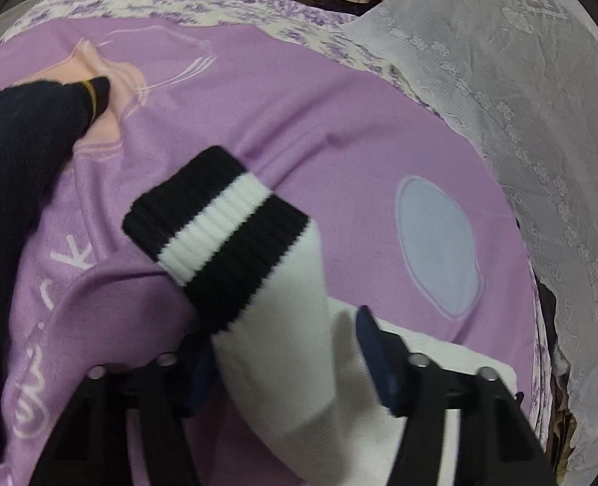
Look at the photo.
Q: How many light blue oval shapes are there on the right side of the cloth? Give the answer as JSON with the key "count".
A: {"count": 1}
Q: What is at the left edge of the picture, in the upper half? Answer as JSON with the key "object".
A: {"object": "a dark piece of fabric that looks like a sleeve, with a thin yellow stripe near its end"}
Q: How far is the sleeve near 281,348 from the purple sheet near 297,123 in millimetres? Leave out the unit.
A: 147
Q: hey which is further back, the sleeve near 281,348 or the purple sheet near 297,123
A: purple sheet
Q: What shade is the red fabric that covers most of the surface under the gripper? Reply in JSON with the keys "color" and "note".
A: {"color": "purple", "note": "The fabric covering most of the surface is light purple, not red."}
